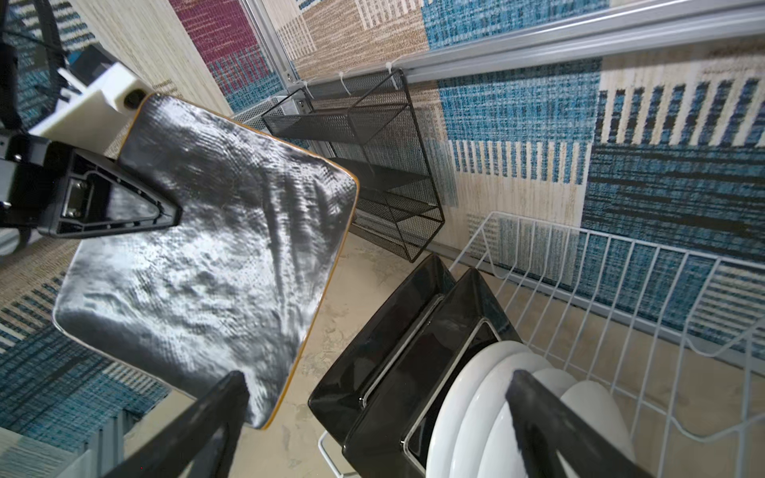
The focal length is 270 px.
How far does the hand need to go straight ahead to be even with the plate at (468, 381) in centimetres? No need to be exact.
Approximately 11 cm
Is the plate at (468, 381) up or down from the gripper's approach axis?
Down
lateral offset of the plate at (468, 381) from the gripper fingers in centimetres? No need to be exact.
8 cm to the right
